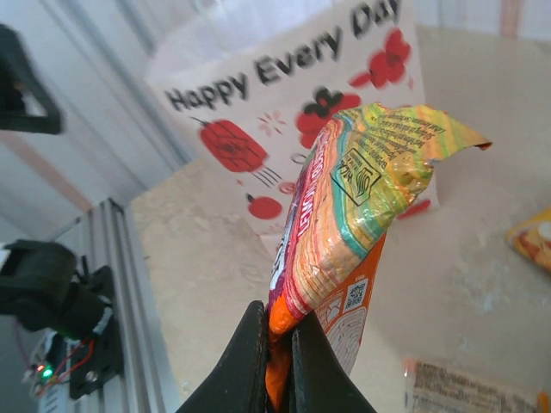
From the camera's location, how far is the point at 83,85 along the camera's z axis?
1.979 ft

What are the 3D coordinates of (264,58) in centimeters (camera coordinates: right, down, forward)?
(-0.6, -9.7, 22.6)

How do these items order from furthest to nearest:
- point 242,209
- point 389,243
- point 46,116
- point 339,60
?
point 389,243 > point 242,209 > point 339,60 > point 46,116

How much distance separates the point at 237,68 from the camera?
0.759ft

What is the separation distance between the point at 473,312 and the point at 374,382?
4.30 inches

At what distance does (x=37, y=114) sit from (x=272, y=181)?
0.183 meters

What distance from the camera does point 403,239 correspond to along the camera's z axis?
0.383m

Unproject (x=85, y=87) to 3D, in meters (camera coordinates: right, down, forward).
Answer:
(-0.339, -0.211, 0.607)

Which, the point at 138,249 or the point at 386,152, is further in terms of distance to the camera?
the point at 138,249

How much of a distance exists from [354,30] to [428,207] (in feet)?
0.772

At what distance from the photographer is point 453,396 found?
0.844ft

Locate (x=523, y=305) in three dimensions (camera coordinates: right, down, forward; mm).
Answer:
(219, 88, 294)

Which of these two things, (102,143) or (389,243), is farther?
(102,143)

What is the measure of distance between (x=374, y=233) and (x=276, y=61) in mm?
193

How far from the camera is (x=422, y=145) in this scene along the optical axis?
0.068m

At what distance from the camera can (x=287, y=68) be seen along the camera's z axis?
0.233 meters

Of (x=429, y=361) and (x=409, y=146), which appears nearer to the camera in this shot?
(x=409, y=146)

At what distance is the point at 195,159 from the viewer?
689mm

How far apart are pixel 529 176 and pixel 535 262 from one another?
0.113 meters

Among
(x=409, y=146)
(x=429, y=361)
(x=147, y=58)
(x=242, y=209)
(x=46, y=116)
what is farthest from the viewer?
(x=147, y=58)

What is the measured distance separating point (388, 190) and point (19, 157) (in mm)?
743

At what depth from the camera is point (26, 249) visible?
39.0 centimetres

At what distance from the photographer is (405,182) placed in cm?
6.4
